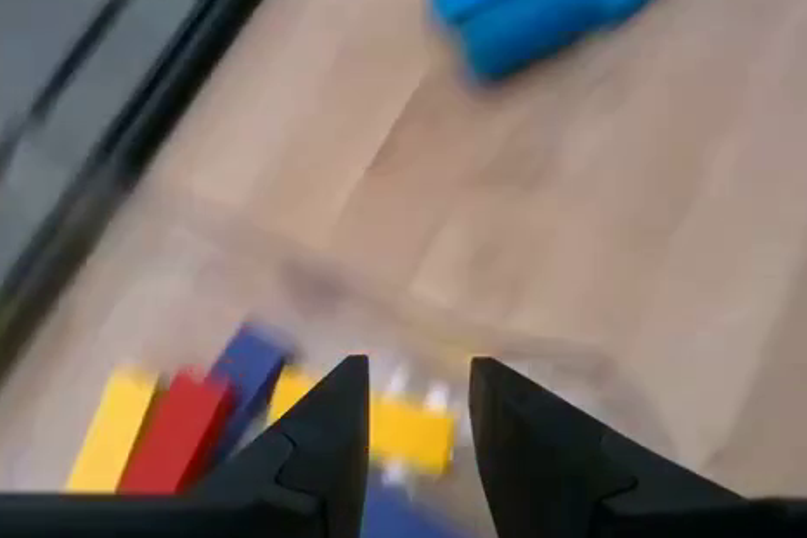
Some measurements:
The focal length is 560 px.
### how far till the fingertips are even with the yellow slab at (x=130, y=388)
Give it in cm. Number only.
12.0

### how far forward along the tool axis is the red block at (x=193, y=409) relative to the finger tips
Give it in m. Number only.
0.097

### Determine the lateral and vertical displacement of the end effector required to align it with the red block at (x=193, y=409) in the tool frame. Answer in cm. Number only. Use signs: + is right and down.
-8.0, 6.4

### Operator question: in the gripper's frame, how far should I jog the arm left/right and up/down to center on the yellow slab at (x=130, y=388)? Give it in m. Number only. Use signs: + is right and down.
-0.115, 0.069

